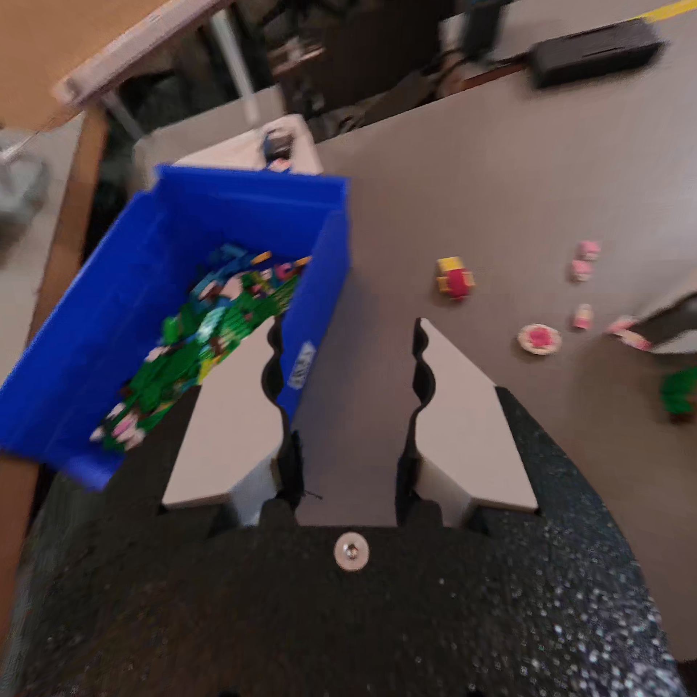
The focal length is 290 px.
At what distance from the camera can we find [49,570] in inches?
14.05

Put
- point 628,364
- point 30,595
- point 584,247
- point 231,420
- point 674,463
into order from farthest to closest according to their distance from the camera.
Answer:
point 30,595 > point 584,247 > point 628,364 > point 674,463 > point 231,420

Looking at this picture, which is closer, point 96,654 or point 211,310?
point 96,654

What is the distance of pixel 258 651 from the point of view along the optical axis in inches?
1.56

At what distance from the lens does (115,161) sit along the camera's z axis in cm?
51.2

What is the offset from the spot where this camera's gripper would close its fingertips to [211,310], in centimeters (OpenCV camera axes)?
(-15.7, -2.8, 18.3)

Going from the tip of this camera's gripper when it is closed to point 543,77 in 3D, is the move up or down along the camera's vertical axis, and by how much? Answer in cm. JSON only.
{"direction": "up", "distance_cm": 31.3}

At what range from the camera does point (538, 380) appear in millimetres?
251

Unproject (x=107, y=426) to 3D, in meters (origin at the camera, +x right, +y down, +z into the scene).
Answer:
(-0.241, 0.078, 0.292)

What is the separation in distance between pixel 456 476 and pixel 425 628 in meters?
0.029

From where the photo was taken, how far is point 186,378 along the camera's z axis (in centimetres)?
30.7

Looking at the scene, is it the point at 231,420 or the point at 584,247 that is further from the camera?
the point at 584,247

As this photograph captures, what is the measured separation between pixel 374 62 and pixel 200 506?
0.599 meters

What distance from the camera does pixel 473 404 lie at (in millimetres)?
84

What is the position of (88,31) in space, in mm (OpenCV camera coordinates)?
(-221, -269, 249)

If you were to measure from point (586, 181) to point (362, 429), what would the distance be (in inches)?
13.75

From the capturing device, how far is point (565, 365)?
25.1cm

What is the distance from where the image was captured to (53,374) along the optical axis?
0.839 ft

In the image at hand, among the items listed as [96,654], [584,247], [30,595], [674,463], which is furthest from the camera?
[30,595]

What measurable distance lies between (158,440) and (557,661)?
0.278 feet

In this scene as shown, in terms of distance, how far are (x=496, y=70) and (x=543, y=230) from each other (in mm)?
274

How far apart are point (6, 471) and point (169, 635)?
330 millimetres

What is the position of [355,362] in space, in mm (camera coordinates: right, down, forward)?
(7, 14, 290)

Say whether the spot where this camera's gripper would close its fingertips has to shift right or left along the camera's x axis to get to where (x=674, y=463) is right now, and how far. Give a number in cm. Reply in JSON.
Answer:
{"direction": "right", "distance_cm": 23.7}

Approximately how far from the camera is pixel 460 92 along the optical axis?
395mm

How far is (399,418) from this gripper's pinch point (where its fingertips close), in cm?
14.3

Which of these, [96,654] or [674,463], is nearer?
[96,654]
